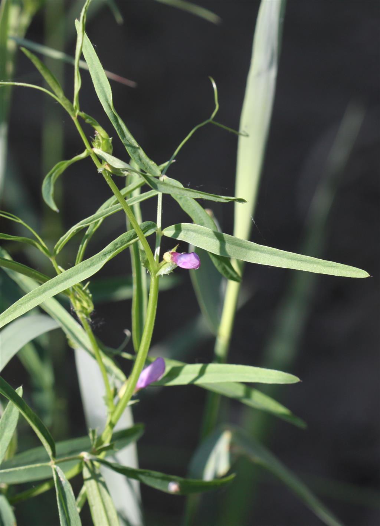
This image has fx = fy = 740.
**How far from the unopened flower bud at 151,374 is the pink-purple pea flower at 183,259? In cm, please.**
4.5

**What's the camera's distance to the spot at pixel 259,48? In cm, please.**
22.6

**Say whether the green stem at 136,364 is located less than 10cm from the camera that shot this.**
no

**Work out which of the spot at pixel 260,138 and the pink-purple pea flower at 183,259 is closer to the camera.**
pink-purple pea flower at 183,259

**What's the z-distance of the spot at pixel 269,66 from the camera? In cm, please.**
22.8

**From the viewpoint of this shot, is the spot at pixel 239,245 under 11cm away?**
no

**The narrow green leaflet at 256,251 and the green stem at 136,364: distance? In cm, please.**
4.1

